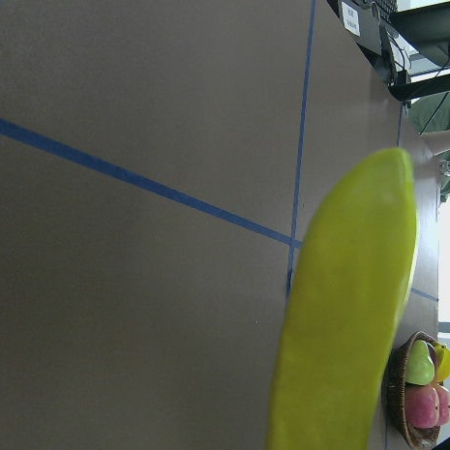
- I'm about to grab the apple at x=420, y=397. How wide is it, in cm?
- The width across the apple at x=420, y=397 works out to 6.7 cm.
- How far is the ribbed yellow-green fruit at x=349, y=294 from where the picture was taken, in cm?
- The estimated depth of the ribbed yellow-green fruit at x=349, y=294 from the camera is 12.3 cm.
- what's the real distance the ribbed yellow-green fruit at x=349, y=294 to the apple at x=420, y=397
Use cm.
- The Euclidean distance from the ribbed yellow-green fruit at x=349, y=294 to the apple at x=420, y=397 measures 84.7 cm.
